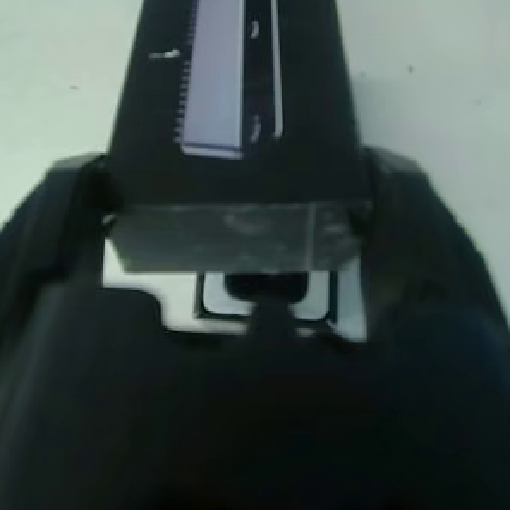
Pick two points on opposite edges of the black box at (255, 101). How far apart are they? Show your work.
Actual span ≈ 5.3 cm
Opposite edges: (117, 111), (350, 95)
Apparent span = √((350 - 117)² + (111 - 95)²) = 234 px
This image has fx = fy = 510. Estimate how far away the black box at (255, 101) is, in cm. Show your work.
Depth = focal length × actual span / apparent span = 510 × 5.3 / 234 = 11.6 cm
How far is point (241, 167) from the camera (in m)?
0.104
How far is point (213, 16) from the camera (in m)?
0.135
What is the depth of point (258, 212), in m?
0.100
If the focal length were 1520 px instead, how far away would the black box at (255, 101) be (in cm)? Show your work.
Depth = focal length × actual span / apparent span = 1520 × 5.3 / 234 = 34.4 cm
